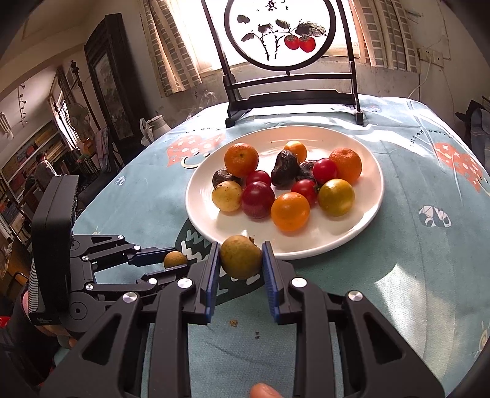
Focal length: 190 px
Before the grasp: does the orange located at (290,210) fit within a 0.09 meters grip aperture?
yes
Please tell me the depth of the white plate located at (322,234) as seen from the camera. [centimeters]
17.2 centimeters
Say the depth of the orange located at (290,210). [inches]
6.7 inches
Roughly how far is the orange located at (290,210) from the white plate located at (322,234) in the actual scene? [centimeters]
4.2 centimeters
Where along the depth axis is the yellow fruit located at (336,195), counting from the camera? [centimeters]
16.6 centimeters
